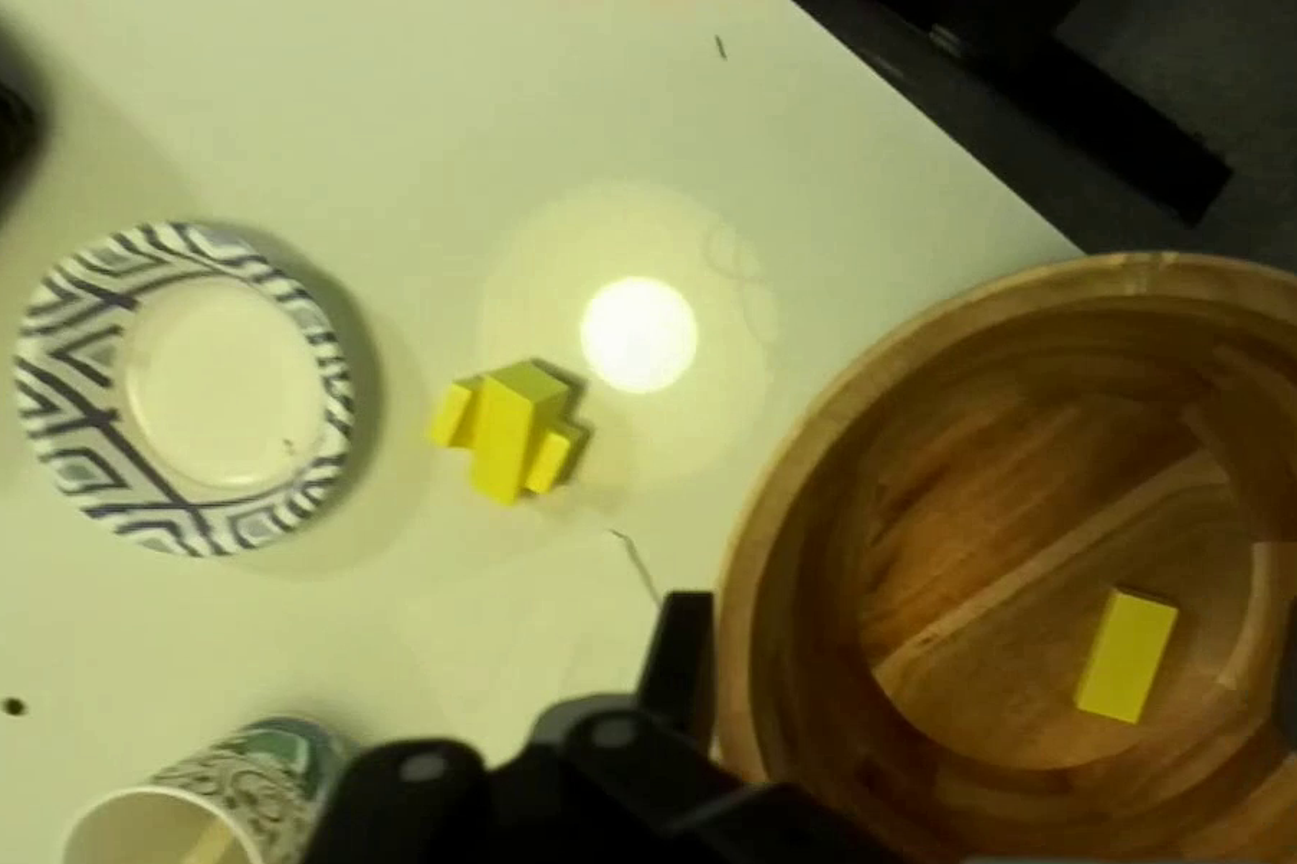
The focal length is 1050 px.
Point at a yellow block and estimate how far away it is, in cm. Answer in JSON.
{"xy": [1136, 620], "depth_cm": 49.0}
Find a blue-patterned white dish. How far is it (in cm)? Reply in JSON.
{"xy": [184, 390], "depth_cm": 50.8}
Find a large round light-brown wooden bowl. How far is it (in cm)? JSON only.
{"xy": [1155, 426], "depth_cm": 48.1}
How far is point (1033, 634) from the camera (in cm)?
50.8
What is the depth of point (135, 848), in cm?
48.5
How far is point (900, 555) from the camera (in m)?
0.498
